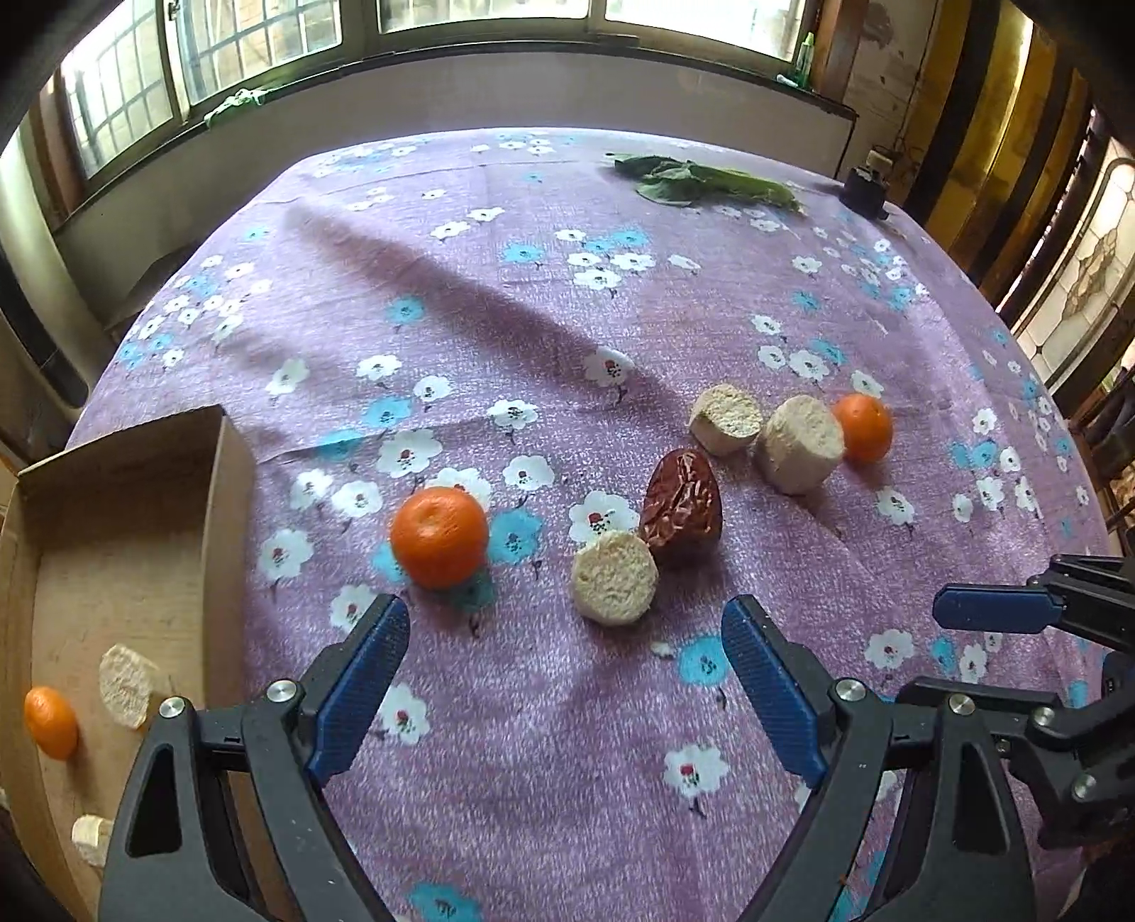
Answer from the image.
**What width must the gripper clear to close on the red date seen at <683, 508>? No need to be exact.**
roughly 3 cm

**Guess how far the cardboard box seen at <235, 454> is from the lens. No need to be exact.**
14 cm from the camera.

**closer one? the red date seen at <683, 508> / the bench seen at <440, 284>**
Should be the red date.

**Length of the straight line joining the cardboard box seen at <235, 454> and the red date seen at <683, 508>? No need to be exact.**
It's about 18 cm.

